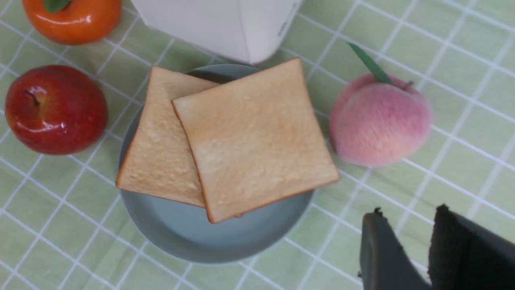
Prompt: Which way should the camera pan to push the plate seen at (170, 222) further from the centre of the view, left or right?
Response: right

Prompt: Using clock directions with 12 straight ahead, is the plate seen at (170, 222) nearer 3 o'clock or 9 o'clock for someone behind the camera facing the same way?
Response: 9 o'clock

